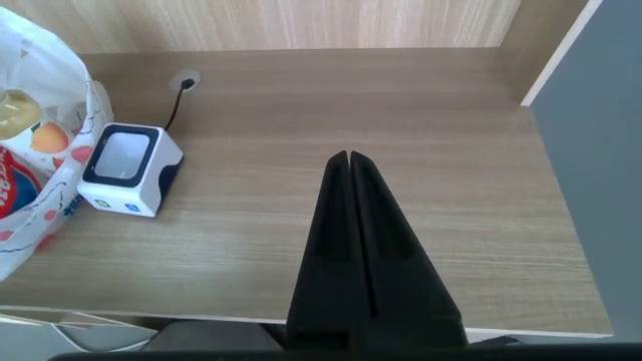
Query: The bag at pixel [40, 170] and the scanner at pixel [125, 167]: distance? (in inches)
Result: 5.2 in.
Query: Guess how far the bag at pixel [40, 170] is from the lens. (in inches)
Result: 17.5 in.
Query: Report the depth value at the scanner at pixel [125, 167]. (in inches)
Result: 16.7 in.
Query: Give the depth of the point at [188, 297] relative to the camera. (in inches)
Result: 15.0 in.
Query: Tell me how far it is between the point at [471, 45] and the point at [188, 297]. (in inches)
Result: 23.4 in.
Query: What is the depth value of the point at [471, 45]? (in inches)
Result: 22.4 in.
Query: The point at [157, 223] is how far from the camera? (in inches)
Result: 17.0 in.
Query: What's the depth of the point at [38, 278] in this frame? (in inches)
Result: 15.6 in.
